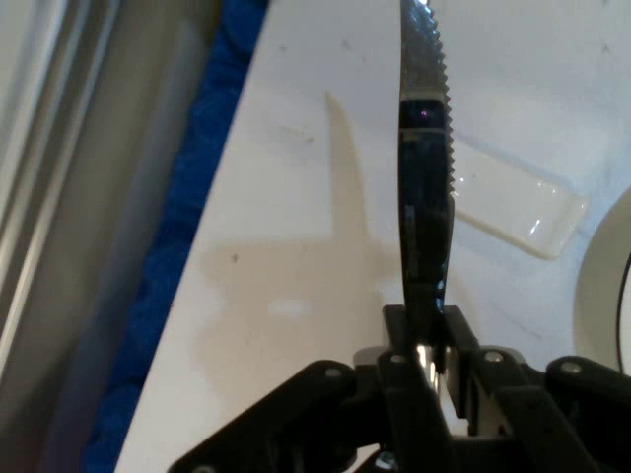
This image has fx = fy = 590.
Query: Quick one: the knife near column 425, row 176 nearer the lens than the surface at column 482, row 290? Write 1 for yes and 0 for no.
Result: 1
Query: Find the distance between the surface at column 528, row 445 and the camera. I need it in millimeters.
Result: 98 millimeters.
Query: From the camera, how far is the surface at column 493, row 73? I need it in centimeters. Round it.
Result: 30 centimeters.
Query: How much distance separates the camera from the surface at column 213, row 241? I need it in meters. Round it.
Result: 0.33 meters.
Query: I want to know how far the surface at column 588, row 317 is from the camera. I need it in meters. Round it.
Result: 0.30 meters.
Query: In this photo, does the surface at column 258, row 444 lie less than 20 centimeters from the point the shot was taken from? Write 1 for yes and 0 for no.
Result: 1
